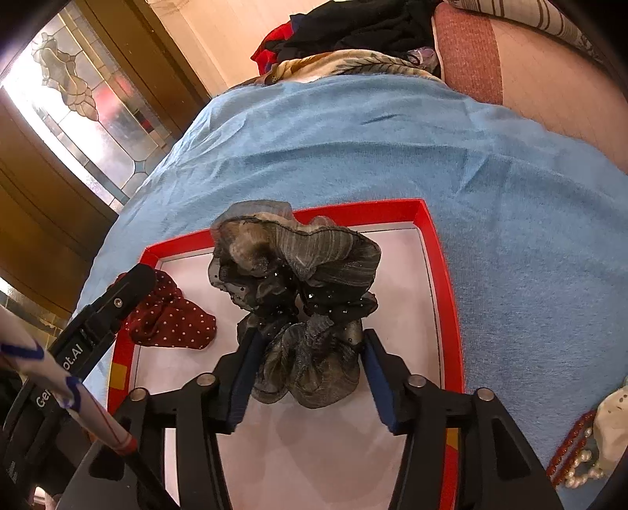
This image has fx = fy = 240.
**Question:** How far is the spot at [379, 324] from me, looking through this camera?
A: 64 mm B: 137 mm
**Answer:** B

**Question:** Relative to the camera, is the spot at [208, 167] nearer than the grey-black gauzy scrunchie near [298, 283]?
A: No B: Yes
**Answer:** A

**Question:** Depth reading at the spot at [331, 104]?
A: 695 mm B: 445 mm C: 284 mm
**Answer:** C

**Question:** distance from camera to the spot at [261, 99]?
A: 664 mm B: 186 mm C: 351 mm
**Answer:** C

